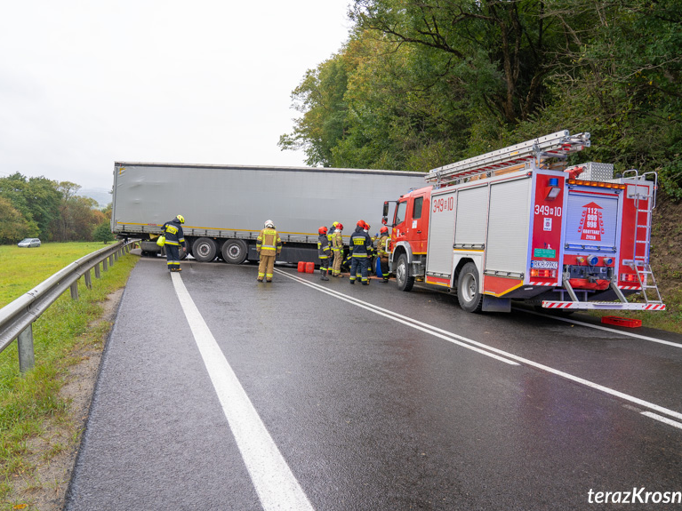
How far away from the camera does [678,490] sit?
297cm

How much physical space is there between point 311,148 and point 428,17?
105 ft

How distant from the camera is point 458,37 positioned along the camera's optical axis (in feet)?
67.0

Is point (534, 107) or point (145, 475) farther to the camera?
point (534, 107)

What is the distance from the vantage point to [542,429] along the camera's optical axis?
12.6 ft

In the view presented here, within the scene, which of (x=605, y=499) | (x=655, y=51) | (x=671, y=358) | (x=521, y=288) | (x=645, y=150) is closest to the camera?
(x=605, y=499)

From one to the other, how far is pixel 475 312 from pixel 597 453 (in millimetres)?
6628

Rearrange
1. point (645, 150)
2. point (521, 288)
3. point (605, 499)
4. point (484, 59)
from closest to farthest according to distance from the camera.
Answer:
point (605, 499) → point (521, 288) → point (645, 150) → point (484, 59)

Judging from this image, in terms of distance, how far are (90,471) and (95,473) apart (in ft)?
0.14

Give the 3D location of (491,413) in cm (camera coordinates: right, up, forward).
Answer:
(118, -125, 417)

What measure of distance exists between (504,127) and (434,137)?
7.51m

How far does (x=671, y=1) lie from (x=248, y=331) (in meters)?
10.7

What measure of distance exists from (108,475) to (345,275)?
49.6 ft

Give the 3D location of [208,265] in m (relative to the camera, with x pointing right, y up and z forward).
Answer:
(-4.96, -0.36, 19.79)

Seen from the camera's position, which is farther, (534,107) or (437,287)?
(534,107)

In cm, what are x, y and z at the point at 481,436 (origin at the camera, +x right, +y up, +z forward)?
(98, -126, 368)

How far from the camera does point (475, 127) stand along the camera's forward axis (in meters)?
21.9

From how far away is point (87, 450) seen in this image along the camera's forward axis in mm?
3233

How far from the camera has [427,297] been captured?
41.1 feet

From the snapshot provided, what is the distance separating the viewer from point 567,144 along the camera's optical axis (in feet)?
28.0

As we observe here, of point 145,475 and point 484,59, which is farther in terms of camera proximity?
point 484,59

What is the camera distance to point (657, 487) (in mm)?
2999

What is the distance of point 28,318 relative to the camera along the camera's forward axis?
471cm
